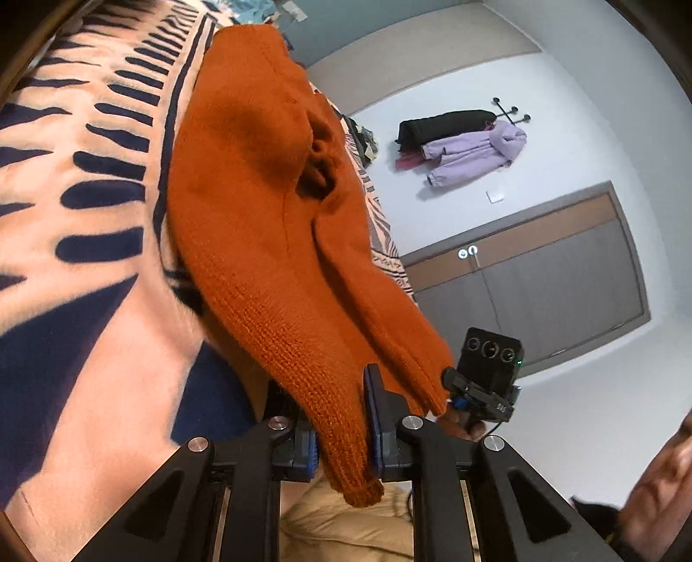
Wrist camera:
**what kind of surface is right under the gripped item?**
it's lying on a peach cloth with a bold navy pattern.

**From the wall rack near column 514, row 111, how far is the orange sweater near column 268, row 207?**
about 185.0 cm

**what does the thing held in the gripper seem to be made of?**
knitted yarn, maybe wool

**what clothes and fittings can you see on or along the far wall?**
black and lilac garments, hooks, a door

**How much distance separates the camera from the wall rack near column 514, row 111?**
about 110.8 cm

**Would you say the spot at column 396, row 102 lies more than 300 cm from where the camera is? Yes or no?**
no

